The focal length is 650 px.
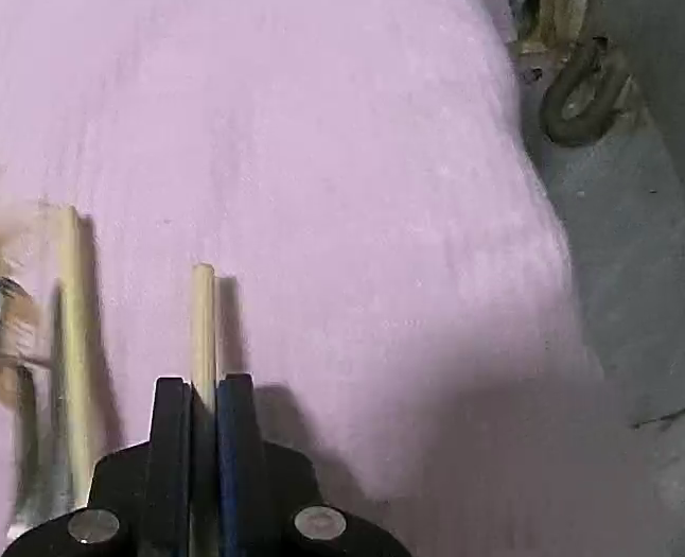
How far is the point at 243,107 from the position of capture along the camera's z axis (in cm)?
16.2

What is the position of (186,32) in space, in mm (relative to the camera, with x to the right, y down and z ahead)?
(-43, -71, 174)

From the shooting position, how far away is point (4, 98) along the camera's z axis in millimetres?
174

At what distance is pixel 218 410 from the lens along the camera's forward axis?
4.27 inches

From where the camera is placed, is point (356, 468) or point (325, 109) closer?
point (356, 468)

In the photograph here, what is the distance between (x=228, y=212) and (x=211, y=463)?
0.06 meters

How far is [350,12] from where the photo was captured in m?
0.17

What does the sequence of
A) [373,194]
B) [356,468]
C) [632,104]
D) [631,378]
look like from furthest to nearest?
1. [632,104]
2. [631,378]
3. [373,194]
4. [356,468]

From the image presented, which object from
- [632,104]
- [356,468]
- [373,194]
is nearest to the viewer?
[356,468]

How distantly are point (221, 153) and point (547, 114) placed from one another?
885 millimetres

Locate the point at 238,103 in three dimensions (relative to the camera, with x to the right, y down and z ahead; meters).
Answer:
(-0.026, -0.045, 0.163)

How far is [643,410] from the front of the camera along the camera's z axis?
788mm

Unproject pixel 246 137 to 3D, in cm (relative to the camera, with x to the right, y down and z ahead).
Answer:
(-2.3, -3.5, 15.9)

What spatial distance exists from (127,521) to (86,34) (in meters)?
0.15

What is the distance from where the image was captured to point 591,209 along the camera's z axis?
2.930 feet

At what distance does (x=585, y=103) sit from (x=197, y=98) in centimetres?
92.4

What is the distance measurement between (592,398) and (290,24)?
0.12 meters

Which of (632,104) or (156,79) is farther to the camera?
(632,104)

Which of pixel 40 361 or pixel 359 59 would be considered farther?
pixel 359 59

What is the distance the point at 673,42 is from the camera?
0.78 m

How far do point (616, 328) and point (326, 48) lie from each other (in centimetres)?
77.6

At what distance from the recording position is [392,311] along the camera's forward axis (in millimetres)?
139

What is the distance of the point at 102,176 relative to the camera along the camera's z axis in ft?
0.52
